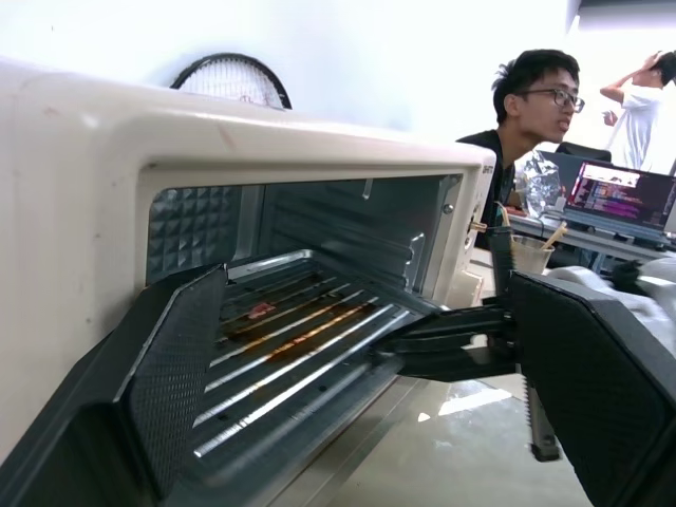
Operator: Guess how far point (x=248, y=458) is from the lens. I need it in inches. A rough figure will do. Format: JSON
Robot: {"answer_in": 7}
Operator: At which pixel can you see a person, and how far away, in inches? Format: JSON
Robot: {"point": [528, 95], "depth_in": 38}
Operator: Locate the silver sausage tray and estimate the distance from the camera (inches). Format: JSON
Robot: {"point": [301, 333], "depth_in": 11}
